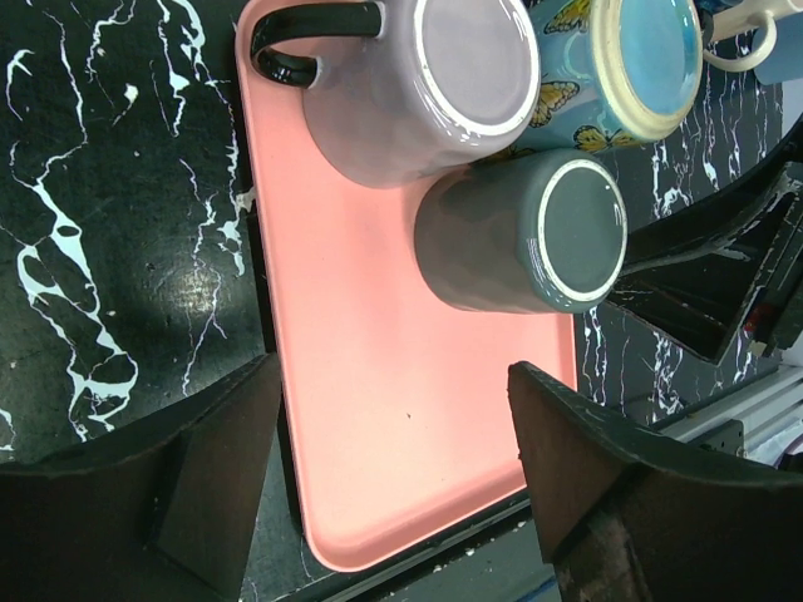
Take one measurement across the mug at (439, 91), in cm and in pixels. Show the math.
True span ≈ 11.3 cm
Edge pixels: (303, 97), (537, 88)
Span in pixels = √((537 − 303)² + (97 − 88)²) = 234 px
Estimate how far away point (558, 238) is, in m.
0.235
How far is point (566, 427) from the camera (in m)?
0.099
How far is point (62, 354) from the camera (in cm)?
20.1
